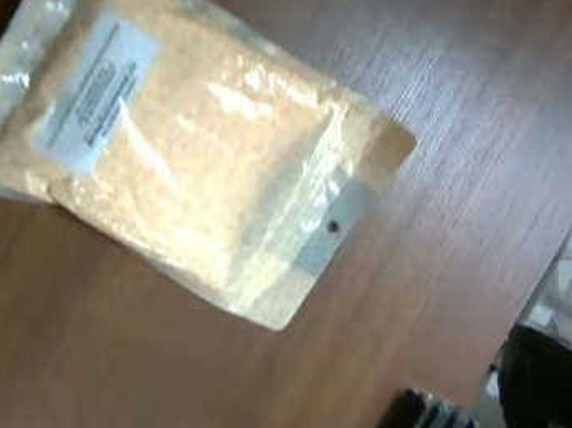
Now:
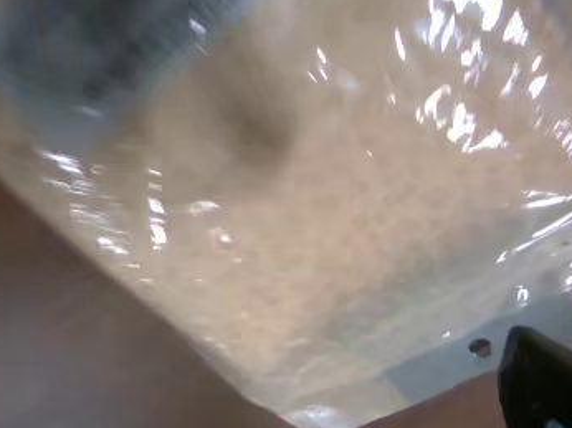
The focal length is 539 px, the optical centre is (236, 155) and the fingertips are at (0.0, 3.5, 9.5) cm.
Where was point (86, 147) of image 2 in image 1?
[94, 171]
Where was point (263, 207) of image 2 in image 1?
[182, 175]
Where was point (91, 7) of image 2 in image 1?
[81, 108]
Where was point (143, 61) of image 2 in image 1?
[106, 123]
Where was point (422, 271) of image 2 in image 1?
[271, 187]
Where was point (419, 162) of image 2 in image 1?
[239, 131]
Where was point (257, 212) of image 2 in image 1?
[180, 179]
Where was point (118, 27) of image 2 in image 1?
[93, 113]
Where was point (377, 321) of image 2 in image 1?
[266, 224]
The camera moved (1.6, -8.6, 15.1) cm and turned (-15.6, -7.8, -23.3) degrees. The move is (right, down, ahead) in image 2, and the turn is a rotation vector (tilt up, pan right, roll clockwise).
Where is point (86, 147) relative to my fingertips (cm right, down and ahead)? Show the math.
In image 1: (94, 171)
Lens distortion: small
With the camera's turn undone = (94, 171) rotated by (15.6, 7.8, 23.3) degrees = (200, -18)
Disparity in y = -18 - 147 = -165 px
Pixels from centre = -18 - 155 = -173 px
Depth = (focal length × move down - pixels from centre × move ahead) / disparity = (539 × (-8.6) - (-173) × 15.1) / (-165) = (-4635.4 - (-2612.3)) / (-165) = -2023.1 / (-165) = 12.3 cm
Right of the camera = (x - centre x) × depth / focal length = (86 - 236) × 12.3 / 539 = -3.4 cm
Down from the camera = (y - centre y) × depth / focal length = (147 - 155) × 12.3 / 539 = -0.2 cm
From the fingertips = (right, down, depth) - fingertips = (-3.4, -0.2, 12.3) - (0.0, 3.5, 9.5) = (-3.4, -3.7, 2.8) cm
Would the fingertips close on that exact spot? no
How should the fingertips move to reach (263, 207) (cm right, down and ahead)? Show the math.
In image 1: (182, 175)
Lens distortion: small
With the camera's turn undone = (182, 175) rotated by (15.6, 7.8, 23.3) degrees = (280, 21)
Disparity in y = 21 - 207 = -186 px
Pixels from centre = 21 - 155 = -134 px
Depth = (focal length × move down - pixels from centre × move ahead) / disparity = (539 × (-8.6) - (-134) × 15.1) / (-186) = (-4635.4 - (-2023.4)) / (-186) = -2612 / (-186) = 14.0 cm
Right of the camera = (x - centre x) × depth / focal length = (263 - 236) × 14.0 / 539 = 0.7 cm
Down from the camera = (y - centre y) × depth / focal length = (207 - 155) × 14.0 / 539 = 1.4 cm
From the fingertips = (right, down, depth) - fingertips = (0.7, 1.4, 14.0) - (0.0, 3.5, 9.5) = (0.7, -2.1, 4.5) cm
Would the fingertips close on that exact spot? no
